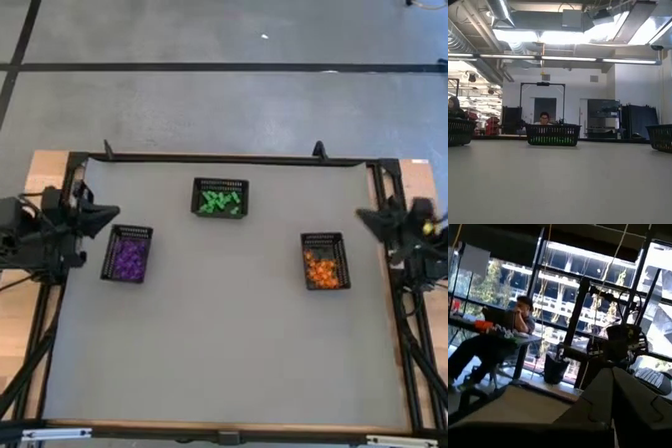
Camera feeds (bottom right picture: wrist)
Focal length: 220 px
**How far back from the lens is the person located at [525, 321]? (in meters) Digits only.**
2.750

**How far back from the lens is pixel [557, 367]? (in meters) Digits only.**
3.427

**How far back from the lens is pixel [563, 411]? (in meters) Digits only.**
0.743

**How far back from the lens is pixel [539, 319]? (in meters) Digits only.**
3.614

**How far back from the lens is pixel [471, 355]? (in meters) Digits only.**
2.586

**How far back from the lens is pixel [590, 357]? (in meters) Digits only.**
1.192

